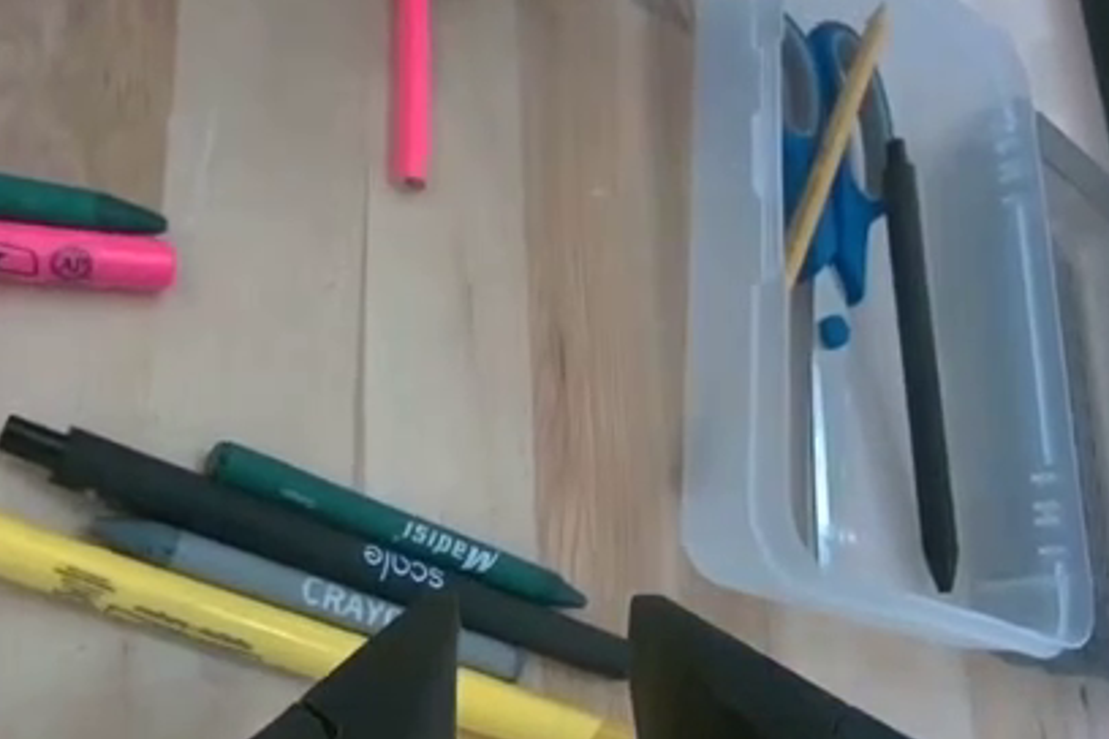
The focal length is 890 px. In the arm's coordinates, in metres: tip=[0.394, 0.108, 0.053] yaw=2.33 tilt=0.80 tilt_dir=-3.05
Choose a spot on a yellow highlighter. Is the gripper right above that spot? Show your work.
Yellow highlighter: pixel (216, 620)
Going straight down, the gripper lands at: (320, 648)
Error right in the image ≈ -0.023 m
Error up in the image ≈ 0.004 m
Image right, in the arm's axes = (cos(yaw), sin(yaw)) = (cos(2.33), sin(2.33)) = (-0.688, 0.725)
Image up, in the arm's axes = (-sin(yaw), cos(yaw)) = (-0.725, -0.688)
Move = error right × image right + error up × image up = -0.023 × (-0.688, 0.725) + 0.004 × (-0.725, -0.688) = (0.013, -0.019) m
Goal = tip + move = (0.394, 0.108) + (0.013, -0.019) = (0.407, 0.089) m
Distance to move = √(0.013² + (-0.019)²) = 0.023 m
Lined up (within 0.02 m)? 0.023 ≥ 0.02, so no
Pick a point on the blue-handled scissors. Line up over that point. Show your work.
Blue-handled scissors: pixel (852, 237)
Going straight down, the gripper lands at: (320, 648)
Error right in the image ≈ 0.166 m
Error up in the image ≈ 0.128 m
Image right, in the arm's axes = (cos(yaw), sin(yaw)) = (cos(2.33), sin(2.33)) = (-0.688, 0.725)
Image up, in the arm's axes = (-sin(yaw), cos(yaw)) = (-0.725, -0.688)
Move = error right × image right + error up × image up = 0.166 × (-0.688, 0.725) + 0.128 × (-0.725, -0.688) = (-0.207, 0.032) m
Goal = tip + move = (0.394, 0.108) + (-0.207, 0.032) = (0.187, 0.140) m
Distance to move = √((-0.207)² + 0.032²) = 0.209 m
Lined up already (within 0.02 m)? 0.209 ≥ 0.02, so no
